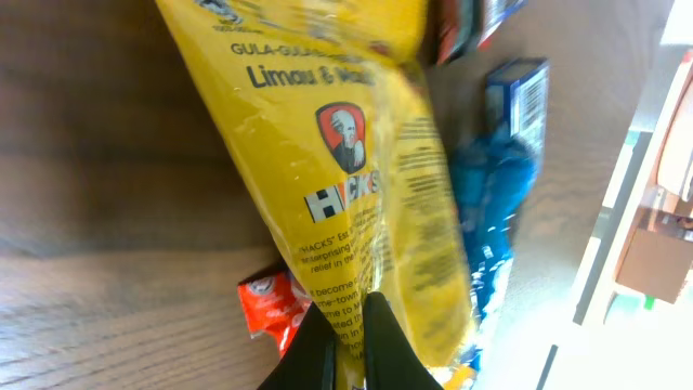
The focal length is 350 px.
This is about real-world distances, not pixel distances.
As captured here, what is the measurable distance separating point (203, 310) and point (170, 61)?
0.081m

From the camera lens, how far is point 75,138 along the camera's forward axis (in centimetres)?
8.5

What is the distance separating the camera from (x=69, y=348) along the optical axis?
9.7 centimetres

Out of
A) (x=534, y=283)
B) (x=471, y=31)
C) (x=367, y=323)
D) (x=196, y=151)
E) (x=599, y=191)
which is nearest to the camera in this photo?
(x=367, y=323)

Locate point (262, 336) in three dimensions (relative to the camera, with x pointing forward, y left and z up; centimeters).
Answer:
(14.3, 3.3, -5.8)

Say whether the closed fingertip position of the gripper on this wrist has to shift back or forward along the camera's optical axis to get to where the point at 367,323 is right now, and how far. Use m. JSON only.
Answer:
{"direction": "back", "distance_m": 0.020}

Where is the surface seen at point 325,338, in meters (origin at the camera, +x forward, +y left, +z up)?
(0.070, 0.004, -0.029)

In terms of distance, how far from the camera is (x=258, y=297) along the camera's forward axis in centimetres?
13.4

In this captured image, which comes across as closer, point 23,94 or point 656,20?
point 23,94

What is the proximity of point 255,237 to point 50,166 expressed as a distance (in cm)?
6.3

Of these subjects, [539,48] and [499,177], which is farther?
[539,48]

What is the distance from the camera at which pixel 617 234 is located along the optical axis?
0.735 m

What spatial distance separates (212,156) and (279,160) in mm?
42

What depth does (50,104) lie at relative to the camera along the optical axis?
0.081 metres

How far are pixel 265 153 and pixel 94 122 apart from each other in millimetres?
47

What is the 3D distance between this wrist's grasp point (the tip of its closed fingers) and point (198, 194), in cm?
5.9

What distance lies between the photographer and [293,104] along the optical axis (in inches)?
3.27

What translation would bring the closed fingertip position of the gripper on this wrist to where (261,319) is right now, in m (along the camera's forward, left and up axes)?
(0.043, 0.032, -0.014)

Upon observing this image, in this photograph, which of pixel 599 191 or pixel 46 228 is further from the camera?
pixel 599 191

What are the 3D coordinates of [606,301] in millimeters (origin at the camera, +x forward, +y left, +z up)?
(836, -634, -260)

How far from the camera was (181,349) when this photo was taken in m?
0.120

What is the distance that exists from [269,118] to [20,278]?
74mm

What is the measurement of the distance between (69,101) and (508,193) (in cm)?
16.6

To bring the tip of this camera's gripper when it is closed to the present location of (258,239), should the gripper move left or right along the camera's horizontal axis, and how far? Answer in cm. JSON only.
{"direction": "left", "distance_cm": 3.1}

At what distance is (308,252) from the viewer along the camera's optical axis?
0.076 meters

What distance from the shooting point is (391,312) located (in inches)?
3.17

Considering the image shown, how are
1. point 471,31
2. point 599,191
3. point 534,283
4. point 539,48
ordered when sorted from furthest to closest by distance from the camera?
1. point 599,191
2. point 534,283
3. point 539,48
4. point 471,31
